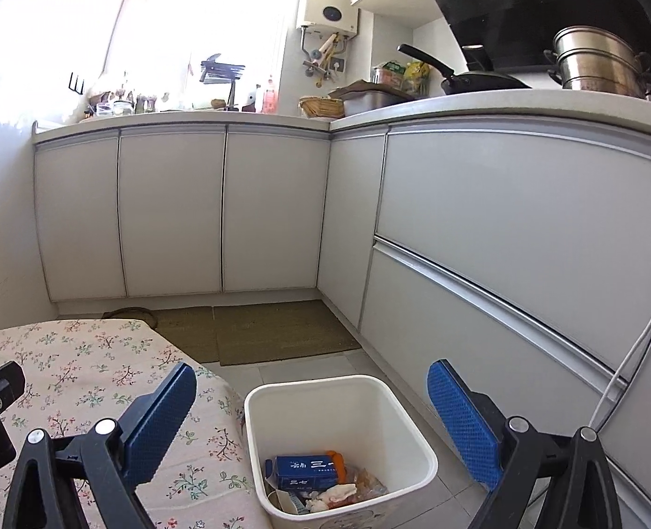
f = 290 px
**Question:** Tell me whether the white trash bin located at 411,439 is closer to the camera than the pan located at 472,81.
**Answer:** Yes.

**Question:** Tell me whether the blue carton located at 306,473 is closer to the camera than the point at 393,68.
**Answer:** Yes.

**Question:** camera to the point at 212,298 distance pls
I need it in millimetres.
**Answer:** 1107

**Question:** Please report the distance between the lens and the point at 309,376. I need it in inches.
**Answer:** 32

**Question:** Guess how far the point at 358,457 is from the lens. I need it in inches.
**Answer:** 18

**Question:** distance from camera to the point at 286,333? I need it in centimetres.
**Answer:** 102

